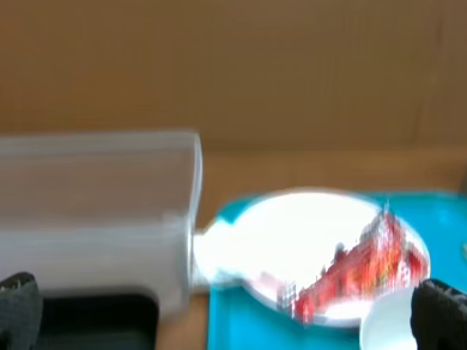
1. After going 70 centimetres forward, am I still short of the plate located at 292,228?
No
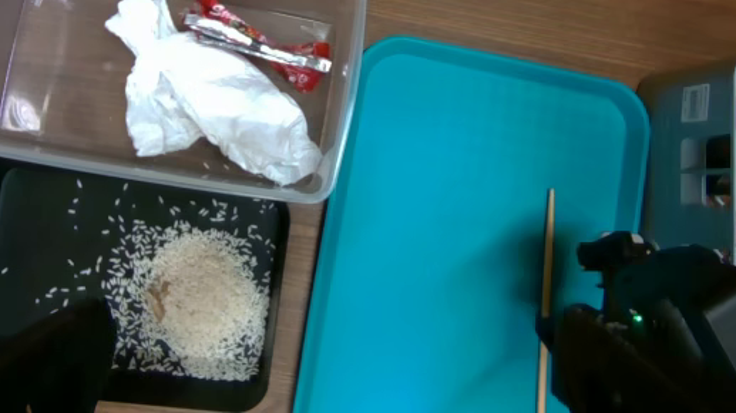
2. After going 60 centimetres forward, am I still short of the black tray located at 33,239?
No
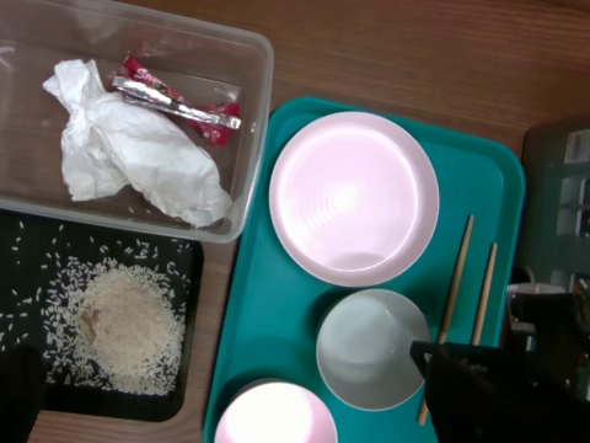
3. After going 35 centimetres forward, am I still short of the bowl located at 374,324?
No
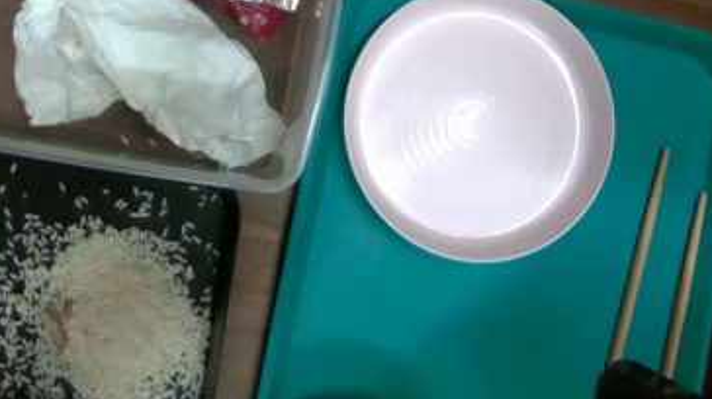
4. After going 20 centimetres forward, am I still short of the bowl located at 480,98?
Yes
